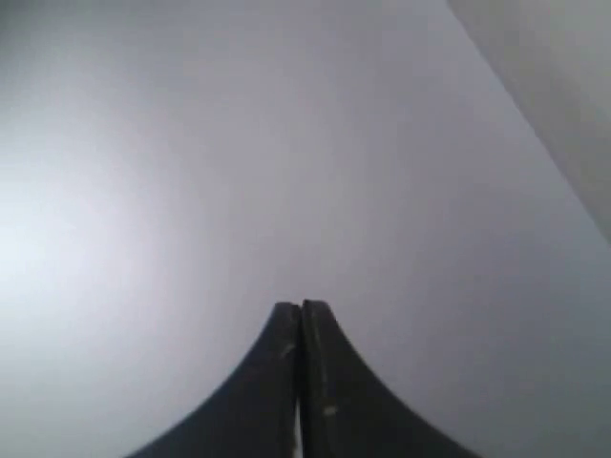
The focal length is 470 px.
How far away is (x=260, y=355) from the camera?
8.8 cm

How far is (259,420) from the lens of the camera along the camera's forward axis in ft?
0.221

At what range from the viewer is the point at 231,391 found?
0.249ft

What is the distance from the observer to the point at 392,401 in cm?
7.5

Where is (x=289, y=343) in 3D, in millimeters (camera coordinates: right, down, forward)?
(-3, 27, 93)

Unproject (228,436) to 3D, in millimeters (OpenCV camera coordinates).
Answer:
(-10, 30, 63)

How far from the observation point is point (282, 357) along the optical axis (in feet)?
0.288

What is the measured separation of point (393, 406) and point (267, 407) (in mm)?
19

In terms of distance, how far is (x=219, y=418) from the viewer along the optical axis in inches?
2.67

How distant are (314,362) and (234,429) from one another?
0.025 m

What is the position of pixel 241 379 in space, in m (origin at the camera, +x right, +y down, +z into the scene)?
(-0.011, 0.029, 0.080)

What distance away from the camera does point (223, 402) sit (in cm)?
7.3

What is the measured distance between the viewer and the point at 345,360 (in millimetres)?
87

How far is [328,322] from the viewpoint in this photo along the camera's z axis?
0.338 ft
